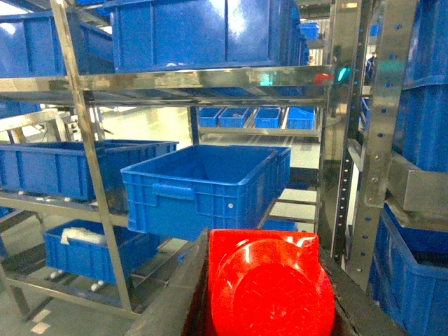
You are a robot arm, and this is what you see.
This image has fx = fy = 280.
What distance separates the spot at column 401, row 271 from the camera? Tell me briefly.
69.7 centimeters.
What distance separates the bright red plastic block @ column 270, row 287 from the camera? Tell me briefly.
6.5 centimeters.
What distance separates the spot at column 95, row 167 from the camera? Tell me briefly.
82.8 centimeters.
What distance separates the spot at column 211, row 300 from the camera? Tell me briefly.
6.6 centimeters.
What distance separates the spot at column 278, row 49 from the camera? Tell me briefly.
62.8 centimeters.
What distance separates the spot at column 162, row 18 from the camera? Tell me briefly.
68.7 centimeters.
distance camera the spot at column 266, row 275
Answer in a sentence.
It's roughly 6.5 centimeters from the lens.
